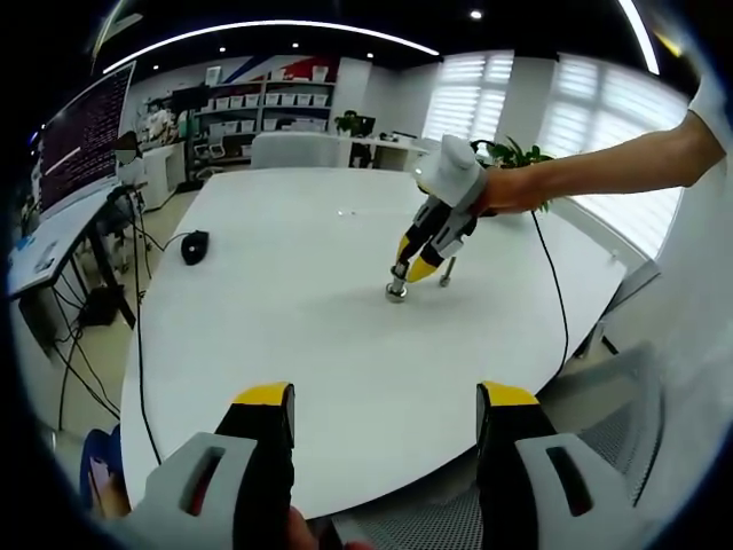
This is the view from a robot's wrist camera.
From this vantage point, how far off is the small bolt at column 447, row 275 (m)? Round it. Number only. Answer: 0.43
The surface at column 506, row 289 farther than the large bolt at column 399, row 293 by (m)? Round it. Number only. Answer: 0.09
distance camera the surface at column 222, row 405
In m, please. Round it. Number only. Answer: 0.19
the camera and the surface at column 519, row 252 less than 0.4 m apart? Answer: no
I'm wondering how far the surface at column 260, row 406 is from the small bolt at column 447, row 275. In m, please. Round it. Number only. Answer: 0.40
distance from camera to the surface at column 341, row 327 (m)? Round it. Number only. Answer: 0.32
